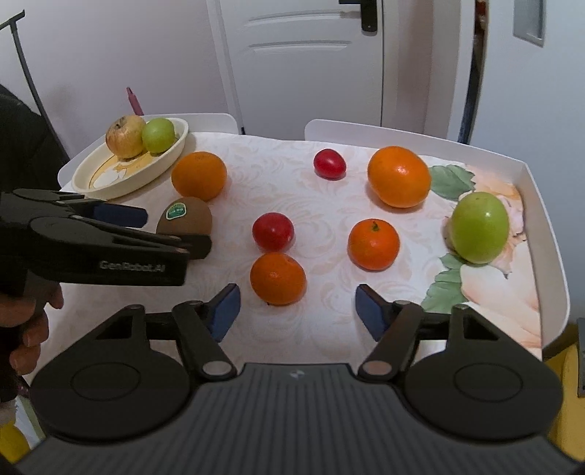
which one closer to camera, the point at (338,208) or the small smooth tangerine at (278,278)? the small smooth tangerine at (278,278)
depth from camera for the point at (446,260) 192 millimeters
I want the depth gap: how far behind the point at (510,219) is the point at (404,105)? 794 millimeters
